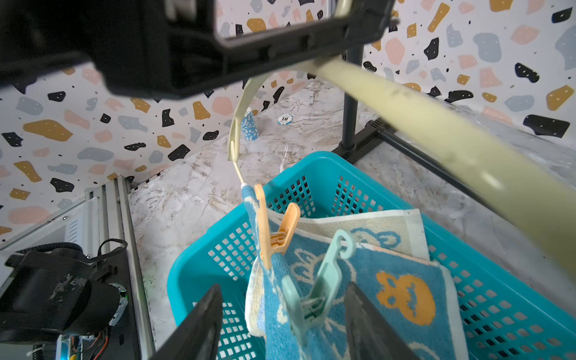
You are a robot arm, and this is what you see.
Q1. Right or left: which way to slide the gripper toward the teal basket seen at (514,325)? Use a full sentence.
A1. Measured against the claw, the teal basket lies right.

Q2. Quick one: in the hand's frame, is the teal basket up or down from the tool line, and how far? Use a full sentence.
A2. The TCP, moving up or down in the tool frame to center on the teal basket, needs to go 10 cm down.

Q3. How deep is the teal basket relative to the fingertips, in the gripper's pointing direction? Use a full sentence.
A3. In the gripper's forward direction, the gap from the tips to the teal basket measures 5 cm.

